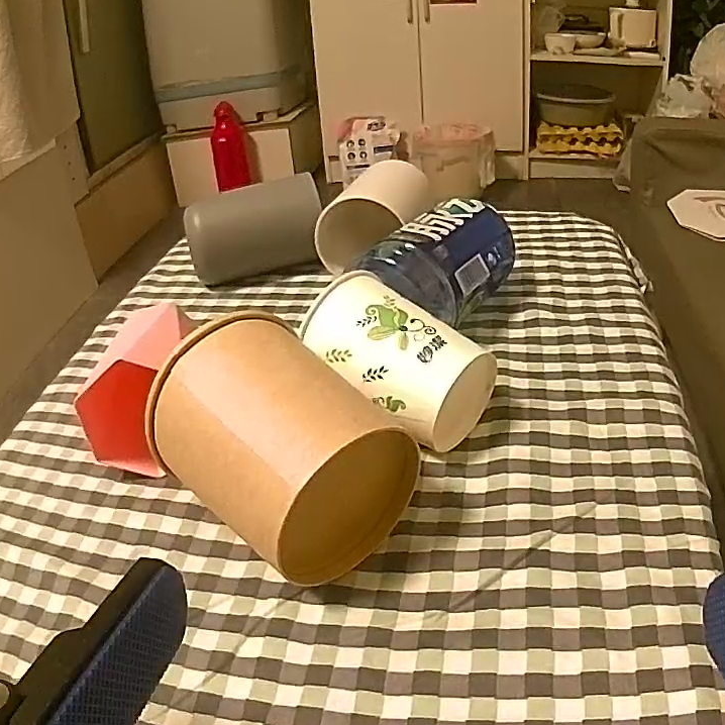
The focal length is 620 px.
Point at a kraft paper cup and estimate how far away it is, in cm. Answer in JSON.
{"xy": [310, 472], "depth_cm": 19.9}
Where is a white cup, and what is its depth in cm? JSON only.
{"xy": [389, 193], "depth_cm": 42.0}
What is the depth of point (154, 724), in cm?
18.5
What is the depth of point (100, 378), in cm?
25.6
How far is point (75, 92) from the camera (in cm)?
131.9
